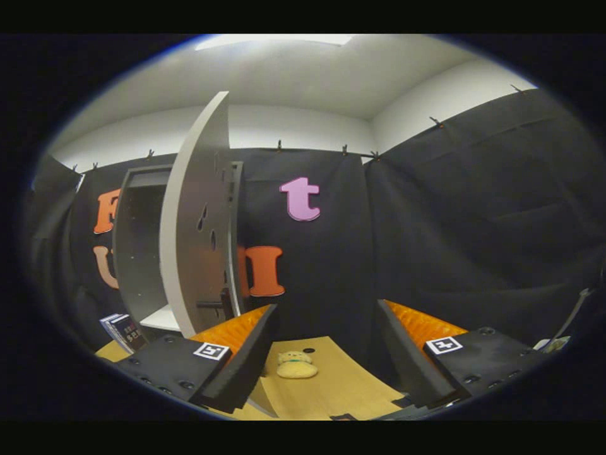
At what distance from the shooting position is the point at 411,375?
0.194ft

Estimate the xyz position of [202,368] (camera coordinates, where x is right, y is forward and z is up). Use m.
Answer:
(-0.041, 0.055, -0.061)

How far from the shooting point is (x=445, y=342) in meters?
0.062

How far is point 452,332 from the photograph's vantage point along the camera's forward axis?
2.90 inches

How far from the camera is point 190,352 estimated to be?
2.54 inches

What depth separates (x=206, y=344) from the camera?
0.244 ft

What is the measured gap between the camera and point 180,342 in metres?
0.071

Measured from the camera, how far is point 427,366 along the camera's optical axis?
5.3cm

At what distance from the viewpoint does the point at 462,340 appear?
0.058m

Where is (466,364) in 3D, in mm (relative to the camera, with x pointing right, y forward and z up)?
(59, 41, -59)
